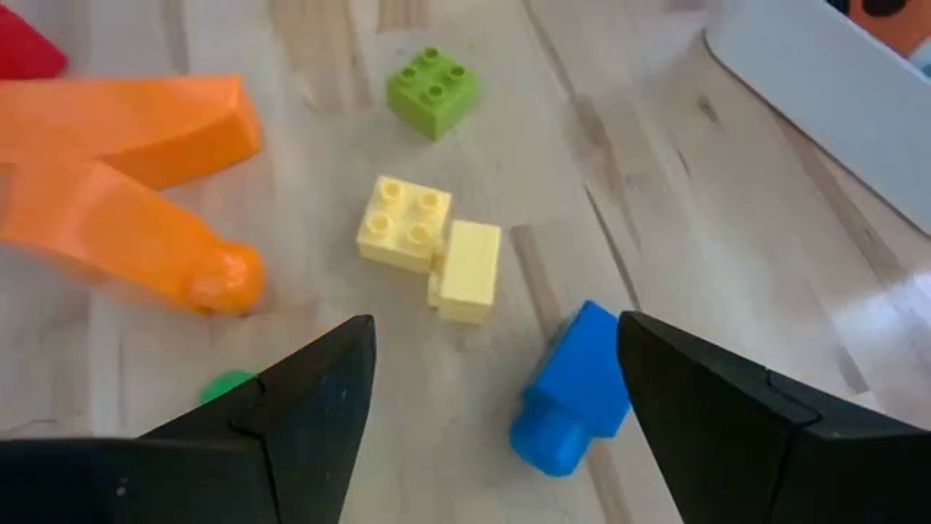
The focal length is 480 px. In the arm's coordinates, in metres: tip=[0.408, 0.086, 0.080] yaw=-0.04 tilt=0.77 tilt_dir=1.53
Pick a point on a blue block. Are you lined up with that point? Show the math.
Blue block: pixel (573, 386)
Where the gripper would land if lowered straight down: (488, 393)
Gap right in the picture ≈ 0.027 m
Gap up in the picture ≈ -0.002 m
Picture right, in the arm's axes = (cos(yaw), sin(yaw)) = (cos(-0.04), sin(-0.04)) = (0.999, -0.040)
Picture up, in the arm's axes = (-sin(yaw), cos(yaw)) = (0.040, 0.999)
Move = gap right · picture right + gap up · picture up = 0.027 · (0.999, -0.040) + (-0.002) · (0.040, 0.999) = (0.027, -0.003) m
New position = tip + move = (0.408, 0.086) + (0.027, -0.003) = (0.435, 0.083) m
Distance to move = √(0.027² + (-0.003)²) = 0.027 m
Lined up (within 0.02 m)? 0.027 ≥ 0.02, so no
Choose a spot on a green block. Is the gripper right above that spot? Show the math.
Green block: pixel (434, 88)
Where the gripper would land if lowered straight down: (488, 393)
Gap right in the picture ≈ -0.025 m
Gap up in the picture ≈ 0.133 m
Picture right, in the arm's axes = (cos(yaw), sin(yaw)) = (cos(-0.04), sin(-0.04)) = (0.999, -0.040)
Picture up, in the arm's axes = (-sin(yaw), cos(yaw)) = (0.040, 0.999)
Move = gap right · picture right + gap up · picture up = -0.025 · (0.999, -0.040) + 0.133 · (0.040, 0.999) = (-0.020, 0.134) m
New position = tip + move = (0.408, 0.086) + (-0.020, 0.134) = (0.388, 0.220) m
Distance to move = √((-0.020)² + 0.134²) = 0.135 m
Lined up (within 0.02 m)? 0.135 ≥ 0.02, so no
